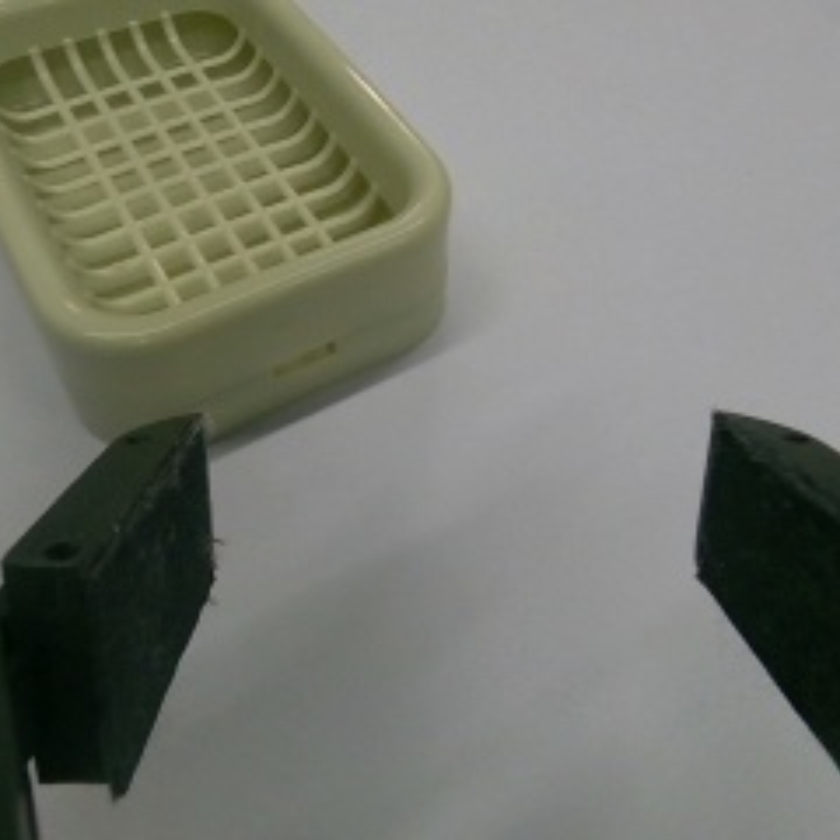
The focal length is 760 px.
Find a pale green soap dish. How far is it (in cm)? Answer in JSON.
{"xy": [215, 194], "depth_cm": 17.0}
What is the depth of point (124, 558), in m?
0.072
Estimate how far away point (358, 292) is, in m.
0.147
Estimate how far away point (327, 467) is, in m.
0.153
